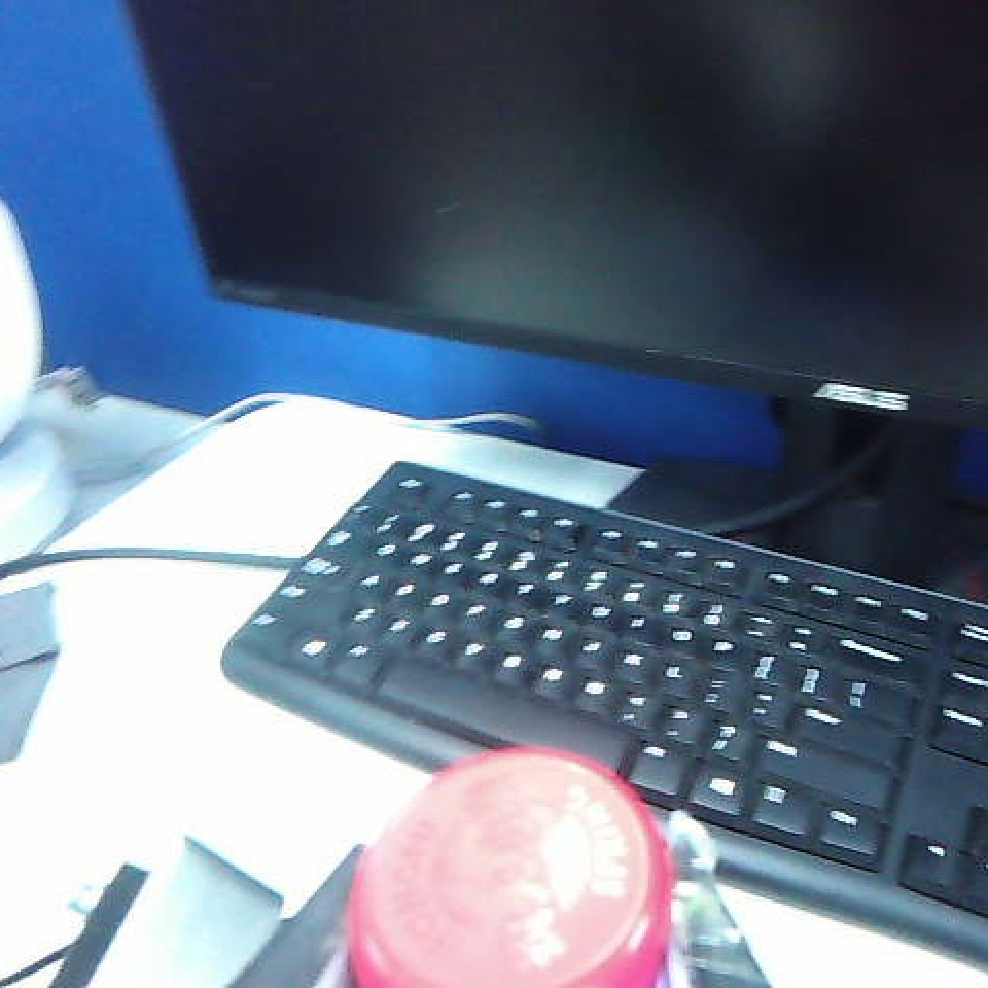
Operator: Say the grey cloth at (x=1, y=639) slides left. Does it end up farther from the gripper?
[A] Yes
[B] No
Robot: A
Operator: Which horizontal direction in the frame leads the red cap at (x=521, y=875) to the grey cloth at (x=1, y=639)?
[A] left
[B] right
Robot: A
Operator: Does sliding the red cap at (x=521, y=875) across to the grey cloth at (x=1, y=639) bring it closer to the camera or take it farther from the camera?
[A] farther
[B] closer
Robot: A
